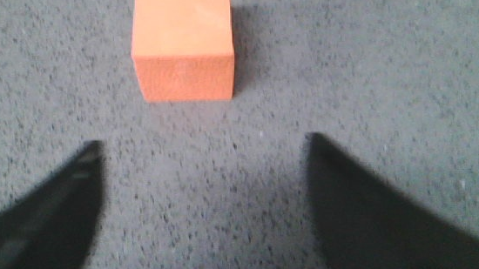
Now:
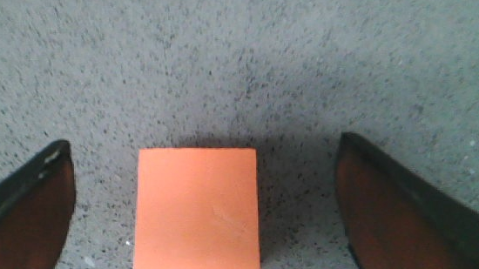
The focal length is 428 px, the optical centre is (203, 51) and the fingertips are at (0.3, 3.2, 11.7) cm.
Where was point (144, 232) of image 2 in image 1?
[140, 23]
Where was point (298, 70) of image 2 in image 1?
out of view
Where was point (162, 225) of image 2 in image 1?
[154, 19]
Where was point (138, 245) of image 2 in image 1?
[135, 32]
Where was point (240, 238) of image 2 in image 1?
[216, 23]
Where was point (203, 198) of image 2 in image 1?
[186, 1]
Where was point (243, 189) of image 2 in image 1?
out of view
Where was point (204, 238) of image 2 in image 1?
[187, 25]
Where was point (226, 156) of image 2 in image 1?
out of view
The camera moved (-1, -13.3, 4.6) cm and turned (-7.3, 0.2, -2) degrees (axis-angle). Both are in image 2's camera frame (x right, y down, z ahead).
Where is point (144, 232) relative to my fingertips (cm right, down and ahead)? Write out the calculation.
Same point in image 1: (140, 23)
Lens distortion: small
Corrected for the turn = (140, 23) rotated by (7.3, -0.2, 2) degrees = (139, -35)
Shift in y = -35 - 232 = -267 px
Pixels from centre = -35 - 51 = -86 px
Depth = (focal length * move down - pixels from centre * move ahead) / shift = (428 * (-13.3) - (-86) * 4.6) / (-267) = (-5692.4 - (-395.6)) / (-267) = -5296.8 / (-267) = 19.8 cm
Right of the camera = (x - centre x) * depth / focal length = (144 - 203) * 19.8 / 428 = -2.7 cm
Down from the camera = (y - centre y) * depth / focal length = (232 - 51) * 19.8 / 428 = 8.4 cm
Offset = (right, down, depth) - fingertips = (-2.7, 8.4, 19.8) - (0.3, 3.2, 11.7) = (-3.0, 5.2, 8.1) cm
If I closed now, would that point be between the fingertips? no
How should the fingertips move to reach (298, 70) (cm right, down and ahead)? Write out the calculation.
Same point in image 1: out of view, so can't triangulate
Depth by eye ~ 29.9 cm
Right of the camera = (x - centre x) * depth / focal length = (298 - 203) * 29.9 / 428 = 6.6 cm
Down from the camera = (y - centre y) * depth / focal length = (70 - 51) * 29.9 / 428 = 1.3 cm
Offset = (right, down, depth) - fingertips = (6.6, 1.3, 29.9) - (0.3, 3.2, 11.7) = (6.3, -1.9, 18.2) cm
If I closed now, would that point be between the fingertips? no
